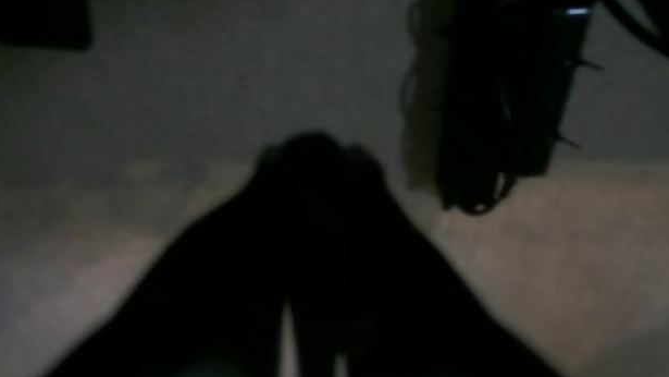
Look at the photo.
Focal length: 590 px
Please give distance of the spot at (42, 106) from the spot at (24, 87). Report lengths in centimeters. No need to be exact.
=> ~3 cm.
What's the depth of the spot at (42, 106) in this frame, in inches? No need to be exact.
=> ~26 in.
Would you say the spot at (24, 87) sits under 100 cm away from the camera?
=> Yes.
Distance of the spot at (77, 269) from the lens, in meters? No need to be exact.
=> ~0.83 m.
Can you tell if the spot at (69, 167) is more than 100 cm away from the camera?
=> No.
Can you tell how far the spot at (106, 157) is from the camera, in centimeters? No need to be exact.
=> ~71 cm.
